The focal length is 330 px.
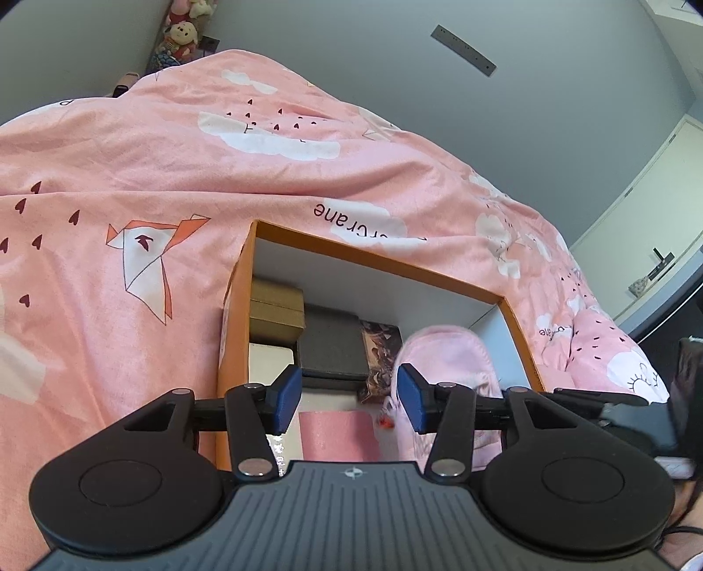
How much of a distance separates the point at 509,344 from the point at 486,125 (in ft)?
6.24

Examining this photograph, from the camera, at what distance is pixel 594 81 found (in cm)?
136.9

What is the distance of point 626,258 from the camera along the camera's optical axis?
173.4 cm

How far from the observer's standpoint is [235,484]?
0.06 meters

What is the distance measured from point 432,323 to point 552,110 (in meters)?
2.10

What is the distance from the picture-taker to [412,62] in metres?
1.51

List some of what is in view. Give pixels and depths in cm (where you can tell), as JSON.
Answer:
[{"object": "white cabinet", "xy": [650, 211]}, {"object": "patterned box", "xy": [379, 351], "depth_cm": 33.8}, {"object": "tan box", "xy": [276, 312], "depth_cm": 25.9}, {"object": "orange-rimmed cardboard box", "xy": [377, 259], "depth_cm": 28.1}, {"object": "dark grey box", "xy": [333, 346], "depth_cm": 30.0}, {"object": "pink bedspread", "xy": [131, 185], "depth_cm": 27.6}]

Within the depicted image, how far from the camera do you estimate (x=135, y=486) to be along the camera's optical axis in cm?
4.6

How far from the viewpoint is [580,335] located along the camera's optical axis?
1.959 ft

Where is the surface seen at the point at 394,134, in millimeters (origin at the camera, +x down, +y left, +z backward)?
(-464, -121, -872)

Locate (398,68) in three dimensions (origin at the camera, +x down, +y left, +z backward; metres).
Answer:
(-1.293, -0.264, -1.548)

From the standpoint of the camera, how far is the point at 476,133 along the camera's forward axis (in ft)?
5.84

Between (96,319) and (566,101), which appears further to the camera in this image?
(566,101)

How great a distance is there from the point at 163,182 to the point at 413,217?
1.161ft

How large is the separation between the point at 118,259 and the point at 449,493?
0.30m

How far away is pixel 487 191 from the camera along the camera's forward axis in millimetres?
1060

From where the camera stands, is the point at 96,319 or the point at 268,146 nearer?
the point at 96,319

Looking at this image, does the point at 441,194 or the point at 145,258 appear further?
the point at 441,194
